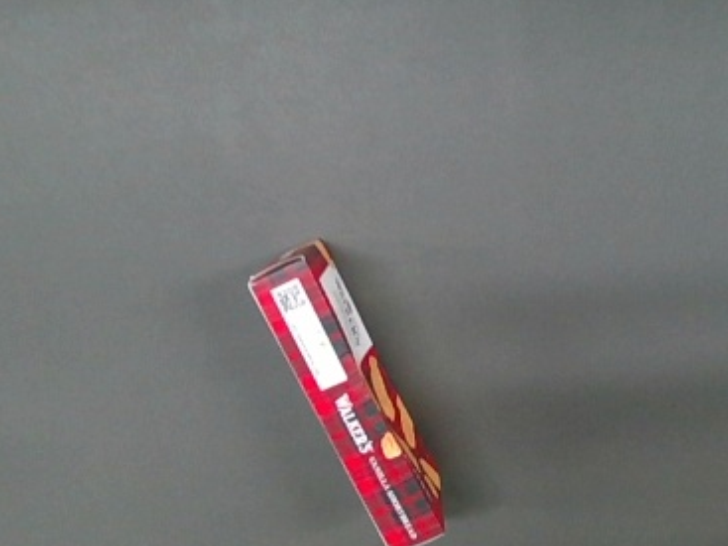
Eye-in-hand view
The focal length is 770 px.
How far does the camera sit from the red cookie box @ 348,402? 512 mm
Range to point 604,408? 585 mm
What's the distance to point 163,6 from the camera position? 562 mm
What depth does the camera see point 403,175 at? 568 mm
